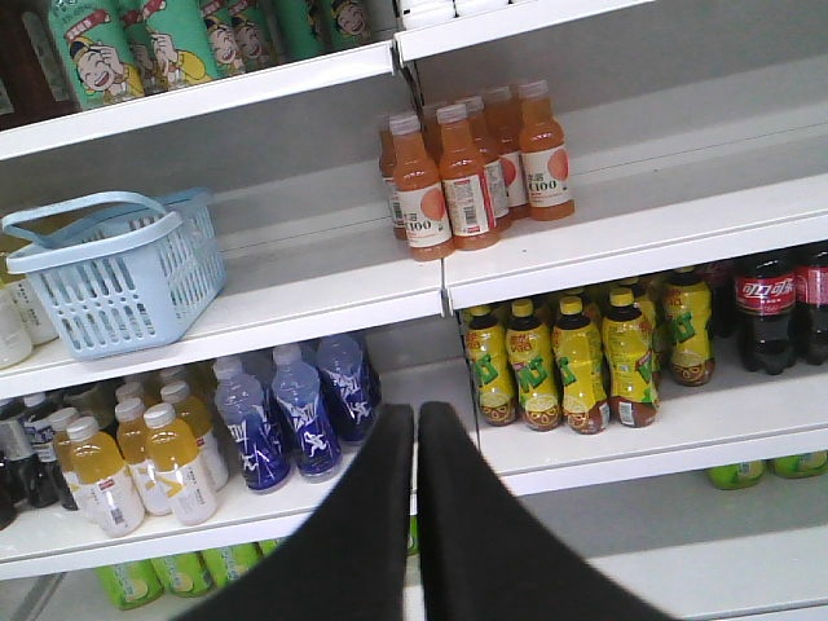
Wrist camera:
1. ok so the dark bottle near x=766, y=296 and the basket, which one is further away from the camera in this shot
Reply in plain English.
Of the dark bottle near x=766, y=296 and the basket, the one farther from the camera is the dark bottle.
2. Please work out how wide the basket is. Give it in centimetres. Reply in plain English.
From the image, the width of the basket is estimated at 25.5 cm.
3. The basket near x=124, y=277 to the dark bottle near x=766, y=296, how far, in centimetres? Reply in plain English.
The segment joining the basket near x=124, y=277 and the dark bottle near x=766, y=296 has a length of 86.5 cm.
